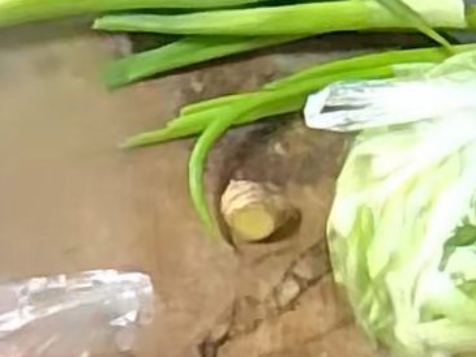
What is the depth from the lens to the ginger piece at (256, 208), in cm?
38.3
